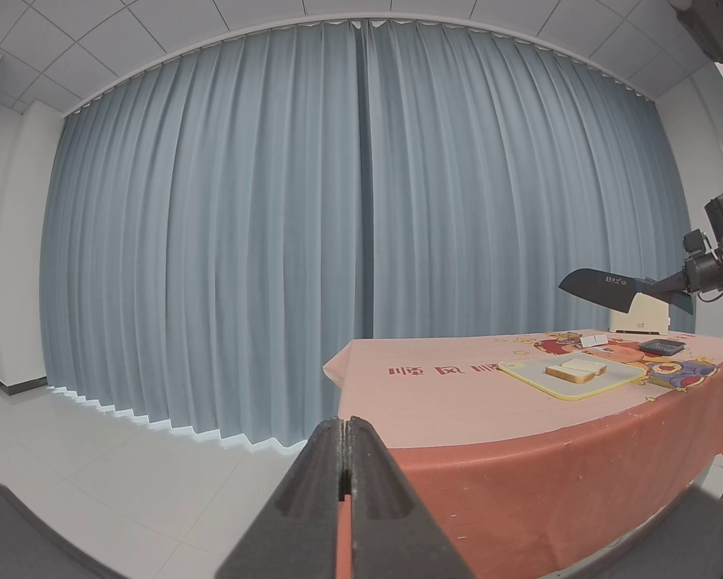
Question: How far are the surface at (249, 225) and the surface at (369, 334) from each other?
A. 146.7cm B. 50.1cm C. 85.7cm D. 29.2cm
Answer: C. 85.7cm

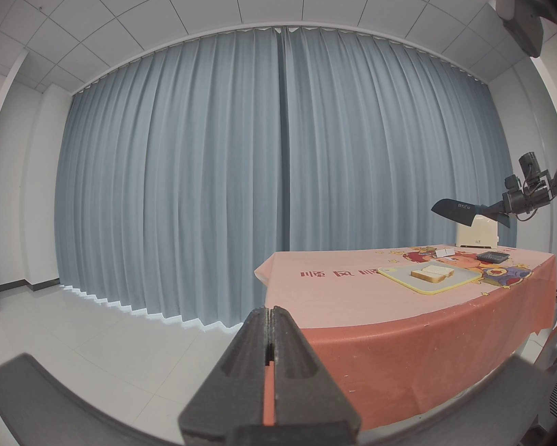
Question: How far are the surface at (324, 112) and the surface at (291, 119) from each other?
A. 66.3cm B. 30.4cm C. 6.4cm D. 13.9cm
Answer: B. 30.4cm

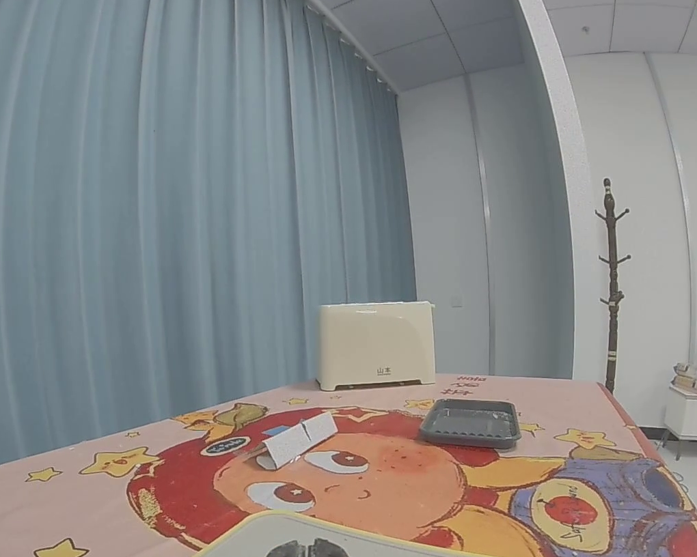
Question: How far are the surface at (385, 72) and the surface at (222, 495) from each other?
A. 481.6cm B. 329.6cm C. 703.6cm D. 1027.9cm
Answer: B. 329.6cm

